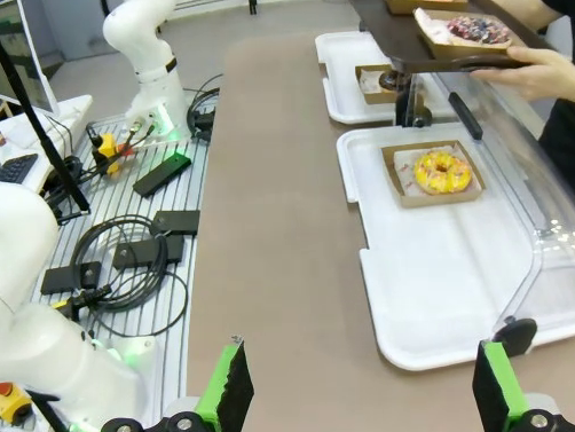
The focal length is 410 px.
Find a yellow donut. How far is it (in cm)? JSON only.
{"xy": [442, 173], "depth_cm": 64.9}
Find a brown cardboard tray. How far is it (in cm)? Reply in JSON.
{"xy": [472, 193], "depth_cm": 62.9}
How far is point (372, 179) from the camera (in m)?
0.679
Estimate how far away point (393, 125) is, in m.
0.788
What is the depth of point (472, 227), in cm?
60.6
